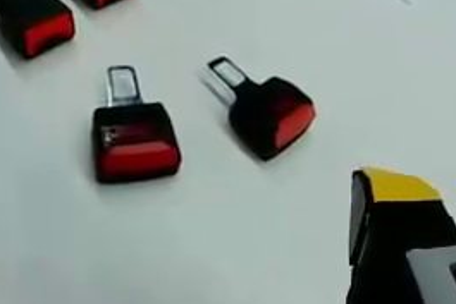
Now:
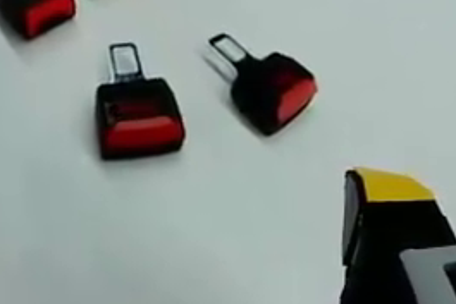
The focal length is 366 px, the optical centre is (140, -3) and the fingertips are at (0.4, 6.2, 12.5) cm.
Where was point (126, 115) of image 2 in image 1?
[122, 139]
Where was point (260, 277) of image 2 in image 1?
[255, 298]
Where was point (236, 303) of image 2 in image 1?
out of view
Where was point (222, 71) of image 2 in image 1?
[221, 95]
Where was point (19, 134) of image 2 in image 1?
[17, 154]
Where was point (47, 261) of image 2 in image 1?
[43, 278]
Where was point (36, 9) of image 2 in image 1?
[36, 29]
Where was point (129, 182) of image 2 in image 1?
[126, 206]
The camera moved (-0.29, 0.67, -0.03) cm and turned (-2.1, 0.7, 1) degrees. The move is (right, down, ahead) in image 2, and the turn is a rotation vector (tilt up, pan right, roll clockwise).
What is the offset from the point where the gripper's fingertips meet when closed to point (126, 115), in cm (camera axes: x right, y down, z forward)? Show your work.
In image 1: (122, 139)
Lens distortion: small
Without the rotation = (122, 139) rotated by (2.1, -0.7, -1) degrees = (120, 124)
Disparity in y = 124 - 115 = 9 px, too small to triangulate
Depth by eye: about 20.7 cm
Right of the camera: about -0.8 cm
Down from the camera: about 7.0 cm
From the fingertips = (right, down, depth) - fingertips = (-0.8, 7.0, 20.7) - (0.4, 6.2, 12.5) = (-1.2, 0.8, 8.2) cm
Is that point where the fingertips would close? no
